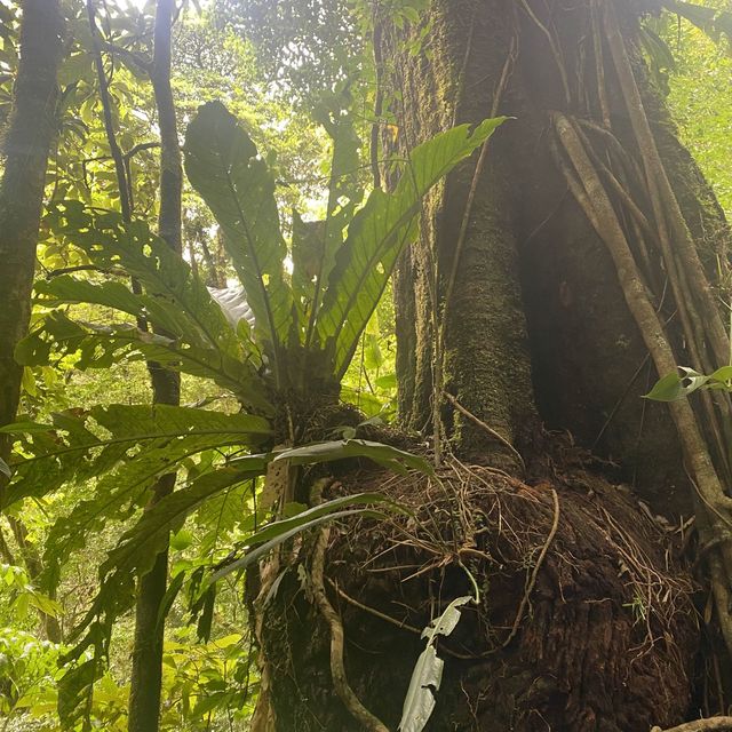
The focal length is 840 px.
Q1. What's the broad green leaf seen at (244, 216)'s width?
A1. about 17.6 centimeters

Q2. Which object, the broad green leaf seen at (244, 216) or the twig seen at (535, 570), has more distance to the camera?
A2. the broad green leaf

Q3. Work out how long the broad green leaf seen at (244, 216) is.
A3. about 79.7 centimeters

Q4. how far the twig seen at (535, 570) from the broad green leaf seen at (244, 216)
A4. about 130.0 centimeters

